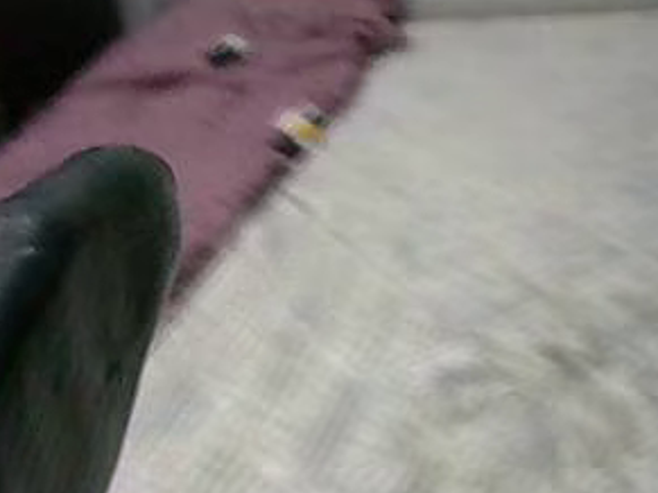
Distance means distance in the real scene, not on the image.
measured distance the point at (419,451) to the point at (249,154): 511 millimetres
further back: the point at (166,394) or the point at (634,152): the point at (634,152)
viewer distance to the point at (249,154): 1064 millimetres
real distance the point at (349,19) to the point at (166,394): 739 millimetres
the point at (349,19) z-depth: 1318 millimetres
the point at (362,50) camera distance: 1293 millimetres
